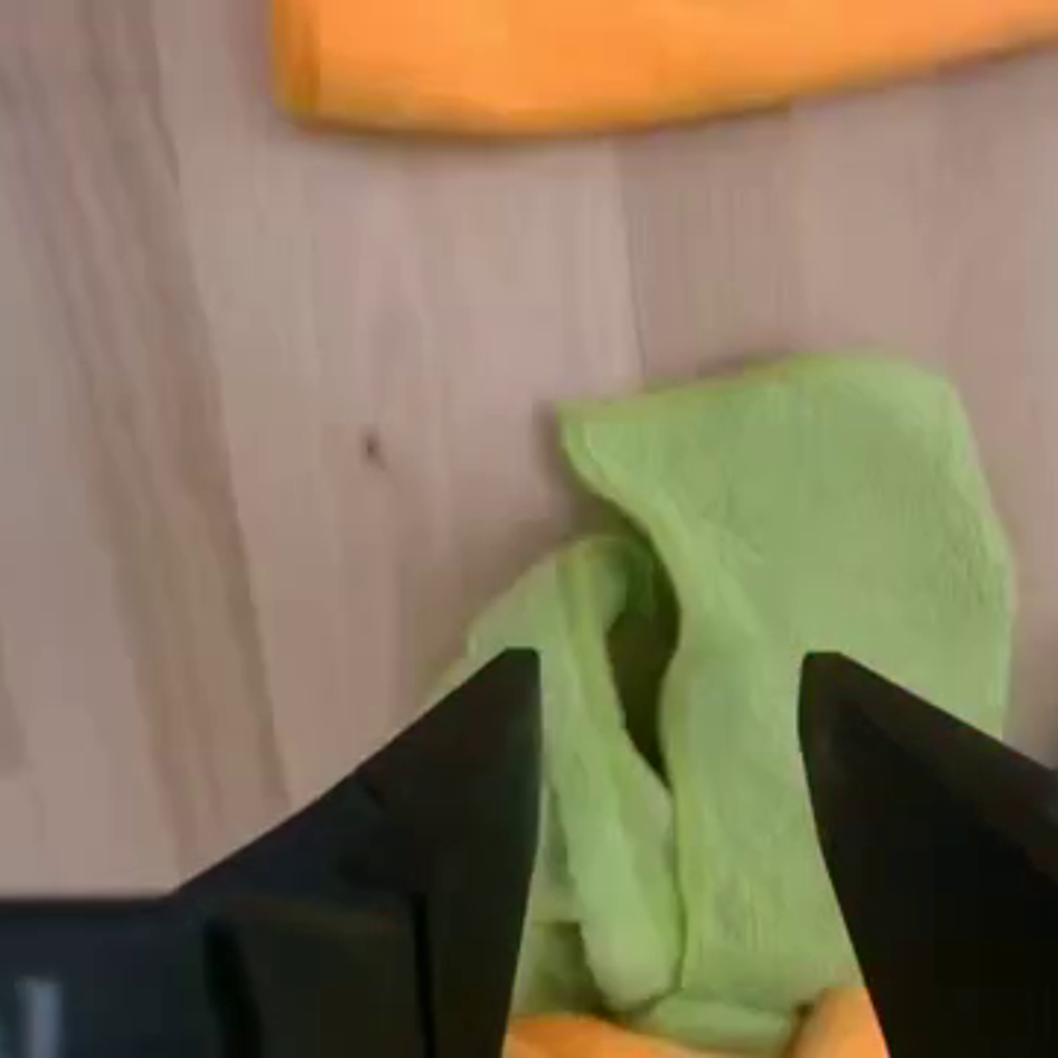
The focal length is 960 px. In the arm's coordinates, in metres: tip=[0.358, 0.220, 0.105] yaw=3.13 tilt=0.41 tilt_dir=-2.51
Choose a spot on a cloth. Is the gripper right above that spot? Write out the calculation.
Cloth: at (789, 474)
Where the gripper would land: (482, 555)
Error right in the image ~ 0.069 m
Error up in the image ~ 0.018 m
Image right, in the arm's axes = (cos(yaw), sin(yaw)) = (cos(3.13), sin(3.13)) = (-1.000, 0.012)
Image up, in the arm's axes = (-sin(yaw), cos(yaw)) = (-0.012, -1.000)
Move = error right * image right + error up * image up = 0.069 * (-1.000, 0.012) + 0.018 * (-0.012, -1.000) = (-0.069, -0.017) m
Target = tip + move = (0.358, 0.220) + (-0.069, -0.017) = (0.289, 0.203) m
Distance to move = sqrt((-0.069)**2 + (-0.017)**2) = 0.071 m
Lined up (within 0.02 m)? 0.071 >= 0.02, so no
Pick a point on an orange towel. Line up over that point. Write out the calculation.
Orange towel: at (389, 63)
Where the gripper would land: (482, 555)
Error right in the image ~ -0.020 m
Error up in the image ~ 0.099 m
Image right, in the arm's axes = (cos(yaw), sin(yaw)) = (cos(3.13), sin(3.13)) = (-1.000, 0.012)
Image up, in the arm's axes = (-sin(yaw), cos(yaw)) = (-0.012, -1.000)
Move = error right * image right + error up * image up = -0.020 * (-1.000, 0.012) + 0.099 * (-0.012, -1.000) = (0.019, -0.099) m
Target = tip + move = (0.358, 0.220) + (0.019, -0.099) = (0.377, 0.121) m
Distance to move = sqrt(0.019**2 + (-0.099)**2) = 0.101 m
Lined up before moving (within 0.02 m)? 0.101 >= 0.02, so no
